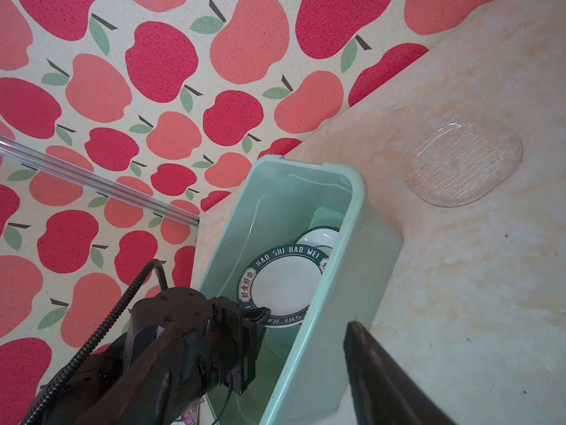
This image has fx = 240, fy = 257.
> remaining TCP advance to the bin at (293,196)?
approx. 15.9 in
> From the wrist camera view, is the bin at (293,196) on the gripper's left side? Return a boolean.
false
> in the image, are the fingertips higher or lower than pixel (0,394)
higher
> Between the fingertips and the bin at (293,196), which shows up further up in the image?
the bin at (293,196)
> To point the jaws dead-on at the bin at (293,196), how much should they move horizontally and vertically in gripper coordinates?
2.8 in to the right, then 5.8 in down
